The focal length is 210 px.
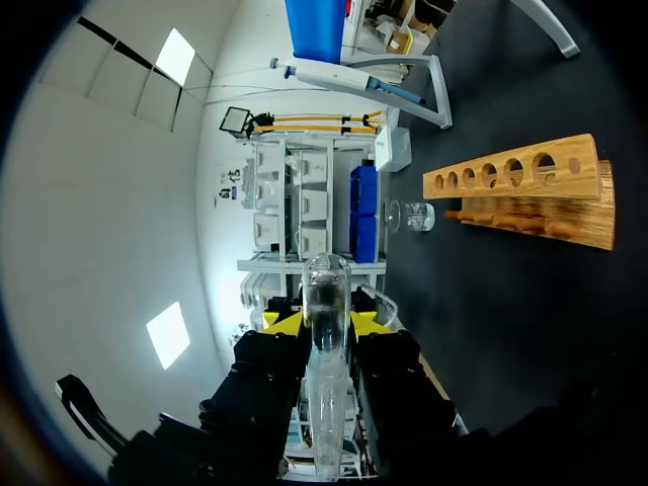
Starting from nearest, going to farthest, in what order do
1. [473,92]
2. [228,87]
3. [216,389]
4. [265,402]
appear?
[265,402]
[473,92]
[228,87]
[216,389]

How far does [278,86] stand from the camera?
2132 millimetres

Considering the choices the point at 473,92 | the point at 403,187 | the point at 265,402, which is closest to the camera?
the point at 265,402

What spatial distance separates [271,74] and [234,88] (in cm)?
52.7

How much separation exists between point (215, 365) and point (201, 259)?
169.4 cm

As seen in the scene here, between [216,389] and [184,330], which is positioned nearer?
[184,330]

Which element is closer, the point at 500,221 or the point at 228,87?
the point at 500,221

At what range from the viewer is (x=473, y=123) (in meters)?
0.232

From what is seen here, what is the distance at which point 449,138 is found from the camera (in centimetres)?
31.0

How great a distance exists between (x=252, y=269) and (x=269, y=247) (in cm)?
43.1

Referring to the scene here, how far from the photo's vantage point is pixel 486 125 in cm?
20.4

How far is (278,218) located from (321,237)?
0.411 m

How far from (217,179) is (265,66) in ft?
5.484

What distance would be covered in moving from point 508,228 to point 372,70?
9.448 feet

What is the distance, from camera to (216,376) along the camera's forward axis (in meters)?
2.477

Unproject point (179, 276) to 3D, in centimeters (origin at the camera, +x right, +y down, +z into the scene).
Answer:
(-171.4, 46.9, 200.1)

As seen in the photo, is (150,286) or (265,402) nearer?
(265,402)

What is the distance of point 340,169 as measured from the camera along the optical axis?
2301 millimetres

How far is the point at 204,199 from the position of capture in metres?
2.330

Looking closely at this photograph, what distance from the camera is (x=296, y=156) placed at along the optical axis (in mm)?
1619

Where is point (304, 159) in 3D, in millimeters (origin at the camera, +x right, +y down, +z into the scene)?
(-201, -642, 1700)

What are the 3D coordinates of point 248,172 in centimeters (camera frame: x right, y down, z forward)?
(-92.3, -73.7, 227.9)

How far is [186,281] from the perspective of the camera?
2140 millimetres
